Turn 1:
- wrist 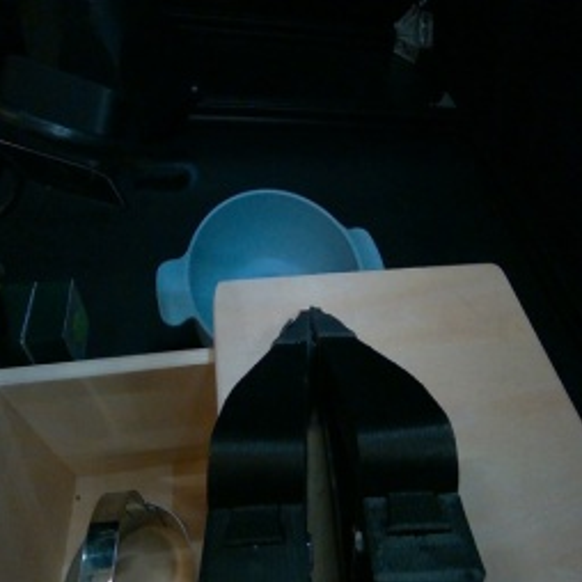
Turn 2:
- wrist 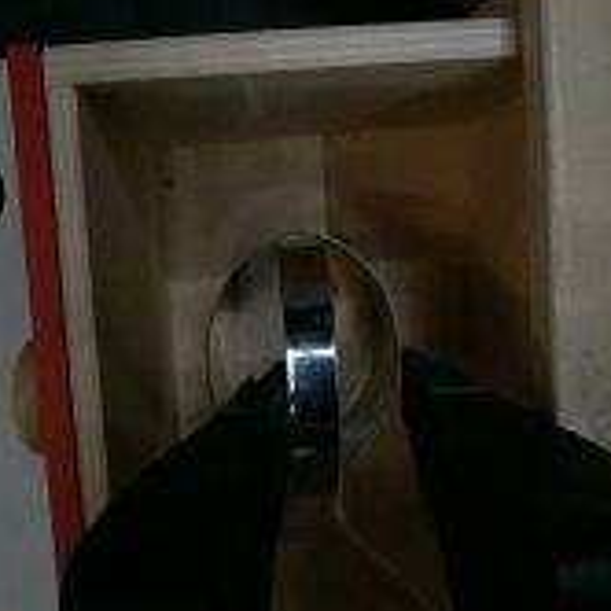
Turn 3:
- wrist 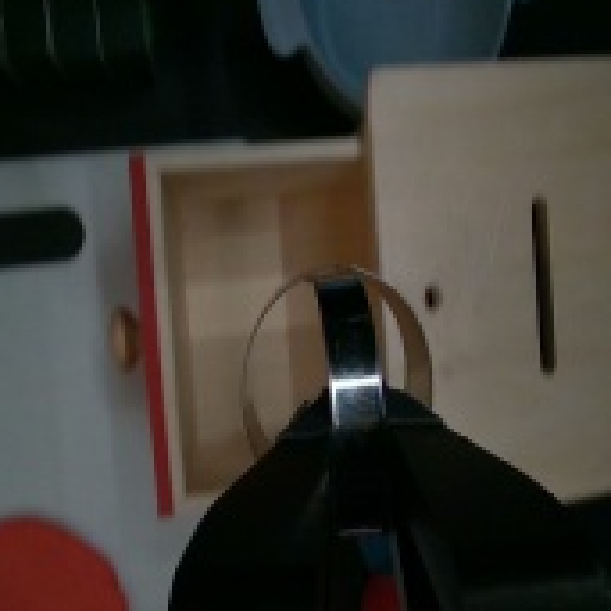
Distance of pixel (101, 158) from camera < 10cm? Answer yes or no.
No.

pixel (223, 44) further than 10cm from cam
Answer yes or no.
Yes.

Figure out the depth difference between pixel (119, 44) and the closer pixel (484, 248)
Something like 5.5cm.

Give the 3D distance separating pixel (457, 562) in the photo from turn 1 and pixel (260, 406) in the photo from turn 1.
Roughly 4.5cm.

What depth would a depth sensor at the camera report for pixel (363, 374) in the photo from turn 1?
Roughly 9.3cm.

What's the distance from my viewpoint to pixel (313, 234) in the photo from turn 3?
32.1cm or so.

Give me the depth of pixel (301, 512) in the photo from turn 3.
Around 8.5cm.

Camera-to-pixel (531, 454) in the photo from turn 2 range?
It's roughly 9.0cm from the lens.

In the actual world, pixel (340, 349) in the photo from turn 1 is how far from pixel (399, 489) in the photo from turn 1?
Roughly 4.1cm.

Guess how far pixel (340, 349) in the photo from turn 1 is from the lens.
Roughly 10.8cm.

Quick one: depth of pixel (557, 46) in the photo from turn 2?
Its depth is about 11.1cm.

